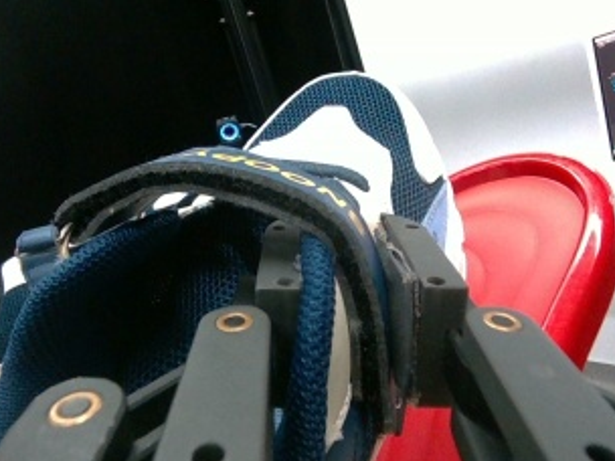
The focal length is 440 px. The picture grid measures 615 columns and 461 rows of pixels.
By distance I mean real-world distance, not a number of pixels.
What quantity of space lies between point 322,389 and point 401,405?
2.0cm

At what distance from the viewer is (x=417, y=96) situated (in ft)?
5.333

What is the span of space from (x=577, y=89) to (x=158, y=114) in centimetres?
124.9

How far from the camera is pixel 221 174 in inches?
3.19

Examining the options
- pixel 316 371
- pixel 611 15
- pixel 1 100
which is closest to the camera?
pixel 316 371

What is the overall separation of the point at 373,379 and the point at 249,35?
1.575 m

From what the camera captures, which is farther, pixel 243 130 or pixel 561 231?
pixel 243 130

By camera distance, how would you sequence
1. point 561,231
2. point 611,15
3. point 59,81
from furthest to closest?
point 611,15
point 59,81
point 561,231

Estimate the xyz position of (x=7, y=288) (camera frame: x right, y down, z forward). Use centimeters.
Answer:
(-17.2, 3.3, 24.9)

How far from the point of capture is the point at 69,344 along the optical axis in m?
0.088

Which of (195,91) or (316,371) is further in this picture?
(195,91)

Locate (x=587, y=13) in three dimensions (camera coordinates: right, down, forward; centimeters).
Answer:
(79.1, -61.4, 123.0)

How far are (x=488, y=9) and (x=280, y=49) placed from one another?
0.704 m

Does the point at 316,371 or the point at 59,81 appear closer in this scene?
the point at 316,371

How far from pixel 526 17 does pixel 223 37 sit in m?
0.957

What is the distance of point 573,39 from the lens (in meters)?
1.268

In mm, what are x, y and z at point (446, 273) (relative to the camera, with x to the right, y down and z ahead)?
(25, 8, 81)

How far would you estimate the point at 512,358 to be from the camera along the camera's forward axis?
6.4 cm

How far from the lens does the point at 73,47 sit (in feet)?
3.698

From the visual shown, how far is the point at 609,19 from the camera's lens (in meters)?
1.205

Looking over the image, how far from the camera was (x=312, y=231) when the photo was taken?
0.086 metres

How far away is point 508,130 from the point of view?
1470mm

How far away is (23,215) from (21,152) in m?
0.150
